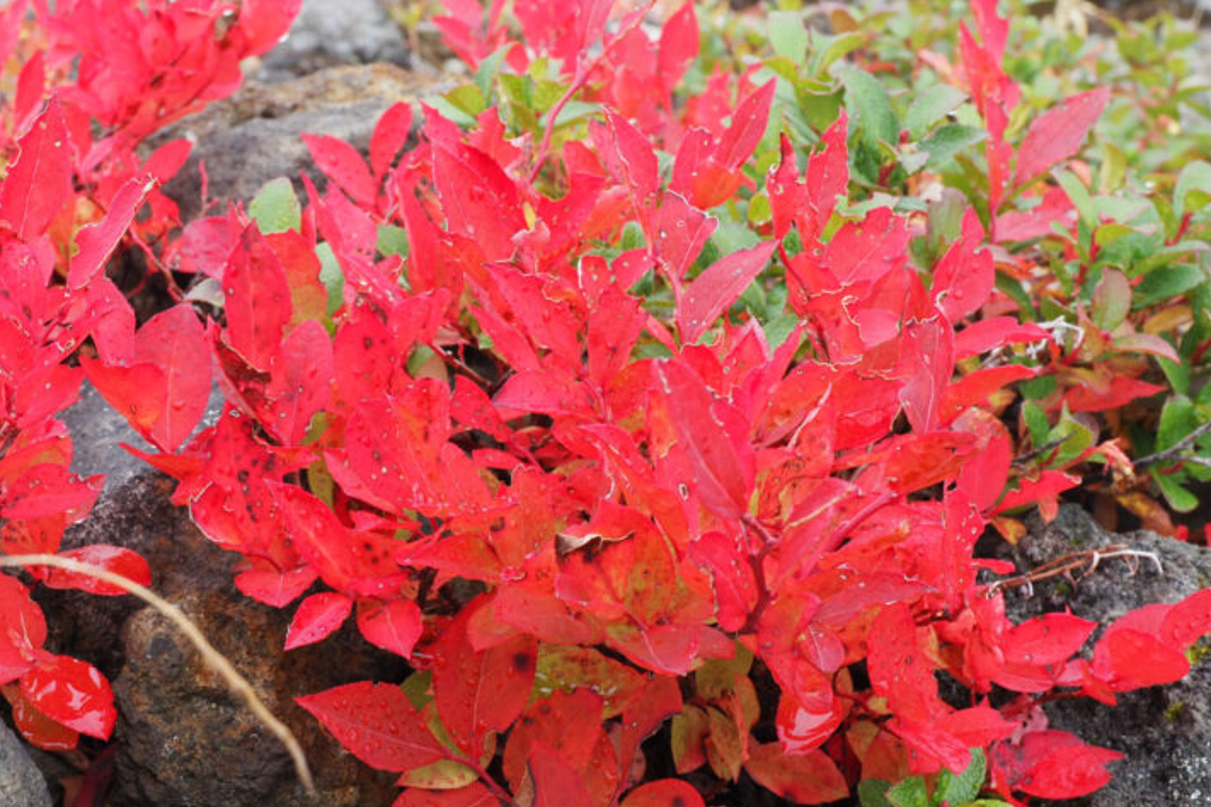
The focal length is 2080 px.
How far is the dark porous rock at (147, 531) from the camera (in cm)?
49.4
